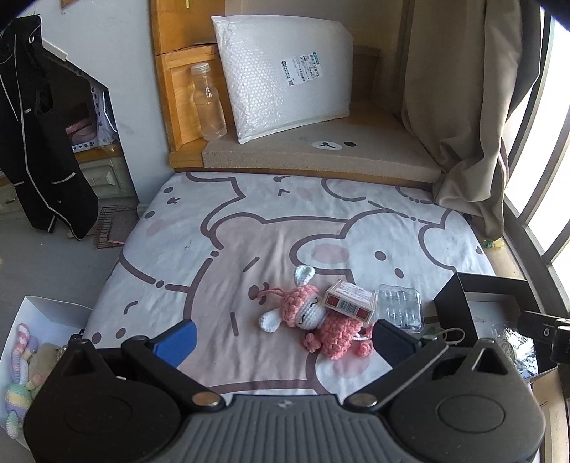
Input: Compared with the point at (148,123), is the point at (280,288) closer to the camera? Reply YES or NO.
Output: YES.
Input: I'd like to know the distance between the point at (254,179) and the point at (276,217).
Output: About 13.1 centimeters.
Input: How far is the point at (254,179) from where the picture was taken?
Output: About 55.1 centimeters.
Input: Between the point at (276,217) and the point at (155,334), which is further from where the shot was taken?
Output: The point at (276,217).
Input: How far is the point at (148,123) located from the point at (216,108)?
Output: About 15.8 centimeters.
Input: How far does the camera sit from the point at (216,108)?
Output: About 51.2 centimeters.
